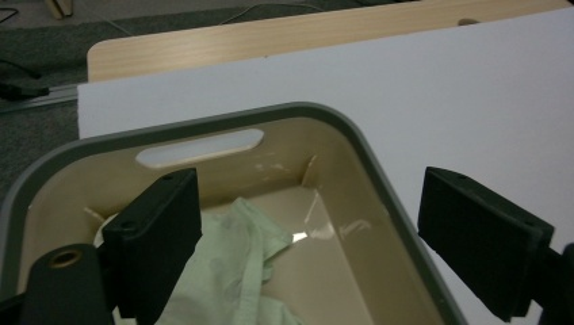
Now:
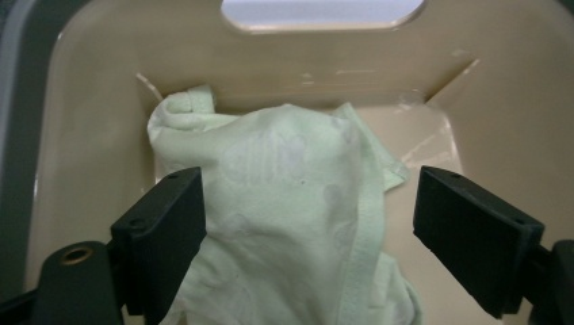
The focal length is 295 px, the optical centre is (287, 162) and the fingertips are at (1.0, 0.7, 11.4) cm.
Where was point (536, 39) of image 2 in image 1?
[333, 143]
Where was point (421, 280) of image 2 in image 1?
[313, 316]
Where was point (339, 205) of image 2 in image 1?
[222, 270]
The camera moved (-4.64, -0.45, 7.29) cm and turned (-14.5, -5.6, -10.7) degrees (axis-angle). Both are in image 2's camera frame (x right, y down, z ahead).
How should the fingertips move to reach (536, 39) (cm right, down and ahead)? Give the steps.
In image 1: (333, 143)
Lens distortion: small
With the camera's turn undone = (333, 143) rotated by (14.5, 5.6, 10.7) degrees = (376, 77)
Parallax in x = 376 - 536 = -160 px
Pixels from centre = 376 - 287 = 89 px
Depth = (focal length * move right - pixels from centre * move ahead) / parallax = (295 * (-4.64) - 89 * 7.29) / (-160) = (-1368.8 - 648.81) / (-160) = -2017.61 / (-160) = 12.6 cm
Right of the camera ≈ 10.8 cm
Down from the camera ≈ -5.3 cm
From the fingertips = (right, down, depth) - fingertips = (10.8, -5.3, 12.6) - (1.0, 0.7, 11.4) = (9.8, -6.0, 1.2) cm
Between the fingers? no
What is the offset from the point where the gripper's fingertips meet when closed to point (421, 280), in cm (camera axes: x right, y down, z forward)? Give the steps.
In image 1: (313, 316)
Lens distortion: small
With the camera's turn undone = (313, 316) rotated by (14.5, 5.6, 10.7) degrees = (318, 236)
Parallax in x = 318 - 421 = -103 px
Pixels from centre = 318 - 287 = 31 px
Depth = (focal length * move right - pixels from centre * move ahead) / parallax = (295 * (-4.64) - 31 * 7.29) / (-103) = (-1368.8 - 225.99) / (-103) = -1594.79 / (-103) = 15.5 cm
Right of the camera = (x - centre x) * depth / focal length = (421 - 287) * 15.5 / 295 = 7.0 cm
Down from the camera = (y - centre y) * depth / focal length = (280 - 162) * 15.5 / 295 = 6.2 cm
From the fingertips = (right, down, depth) - fingertips = (7.0, 6.2, 15.5) - (1.0, 0.7, 11.4) = (6.0, 5.5, 4.1) cm
Between the fingers? no
